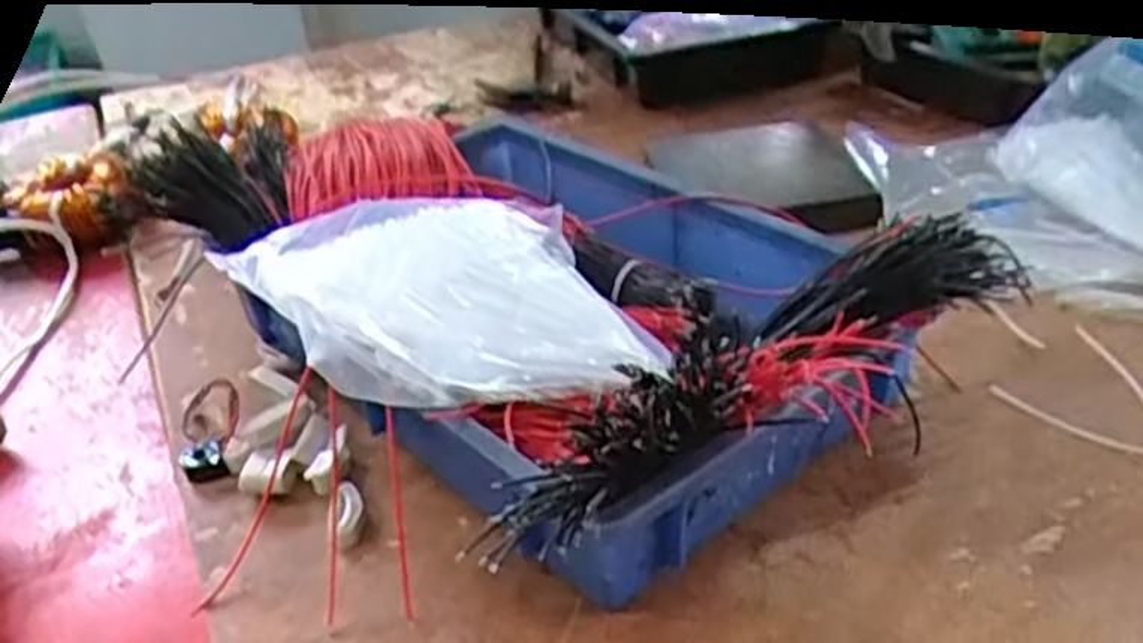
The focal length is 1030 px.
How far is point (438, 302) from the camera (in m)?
0.59
